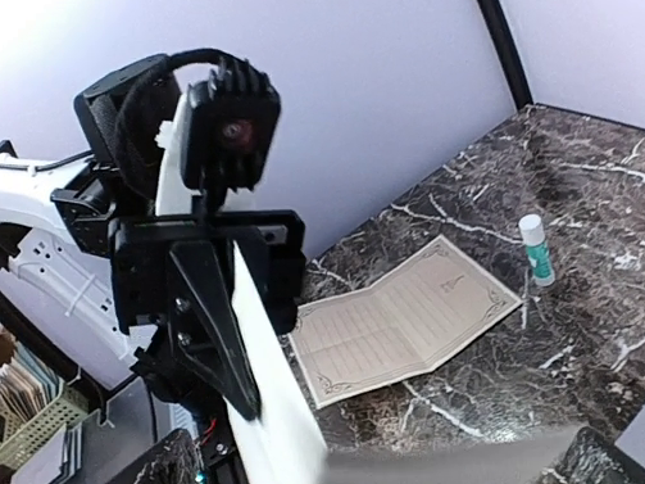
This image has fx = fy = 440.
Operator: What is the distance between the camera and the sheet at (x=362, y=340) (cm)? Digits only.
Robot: 51
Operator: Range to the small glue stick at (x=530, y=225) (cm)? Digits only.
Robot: 43
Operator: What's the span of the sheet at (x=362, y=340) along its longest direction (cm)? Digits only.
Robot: 25
